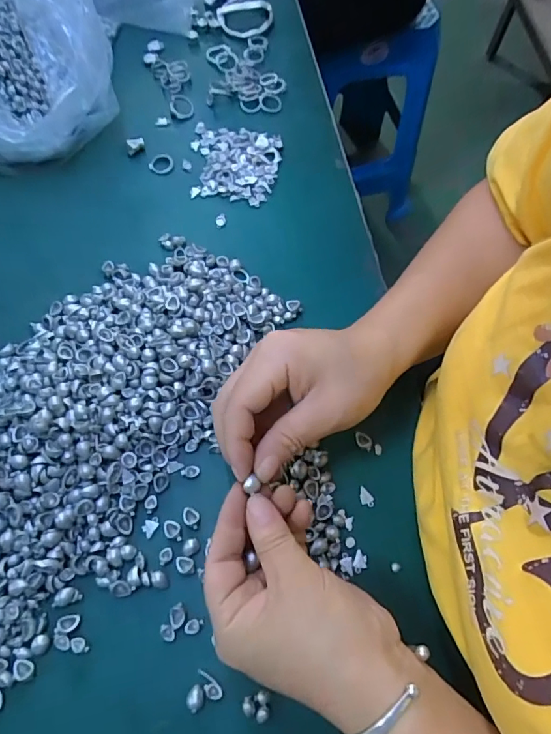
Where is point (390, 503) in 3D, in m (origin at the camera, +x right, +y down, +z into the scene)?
(0.077, 0.092, 0.317)

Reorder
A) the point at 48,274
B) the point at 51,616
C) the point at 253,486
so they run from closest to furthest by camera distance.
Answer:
the point at 253,486 < the point at 51,616 < the point at 48,274

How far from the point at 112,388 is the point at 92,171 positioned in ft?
0.75

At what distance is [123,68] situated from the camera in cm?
49.1

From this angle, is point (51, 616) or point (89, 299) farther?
point (89, 299)

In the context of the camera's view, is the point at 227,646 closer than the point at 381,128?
Yes

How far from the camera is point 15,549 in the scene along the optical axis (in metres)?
0.28

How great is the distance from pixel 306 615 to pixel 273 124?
42.2cm

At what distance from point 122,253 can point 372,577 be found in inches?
12.15

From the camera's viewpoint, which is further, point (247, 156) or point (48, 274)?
point (247, 156)

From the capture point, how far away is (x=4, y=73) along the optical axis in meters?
0.41

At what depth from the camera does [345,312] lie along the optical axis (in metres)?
0.38

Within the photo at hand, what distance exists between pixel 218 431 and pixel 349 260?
0.683 feet

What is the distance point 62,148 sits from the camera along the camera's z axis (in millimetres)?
429

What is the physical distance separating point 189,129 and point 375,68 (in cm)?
63.0

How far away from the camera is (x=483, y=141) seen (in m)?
1.55

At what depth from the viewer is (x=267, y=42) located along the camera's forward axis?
0.50 m

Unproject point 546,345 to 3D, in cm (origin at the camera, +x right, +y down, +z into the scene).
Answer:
(12.1, -0.9, 21.7)

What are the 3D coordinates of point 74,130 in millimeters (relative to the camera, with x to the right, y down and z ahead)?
(-177, -206, 426)

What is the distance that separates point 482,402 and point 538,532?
64 millimetres

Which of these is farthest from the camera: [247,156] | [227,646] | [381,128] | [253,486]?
[381,128]

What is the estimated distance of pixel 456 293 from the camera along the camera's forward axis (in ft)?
0.96

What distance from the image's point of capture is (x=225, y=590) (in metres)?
0.23
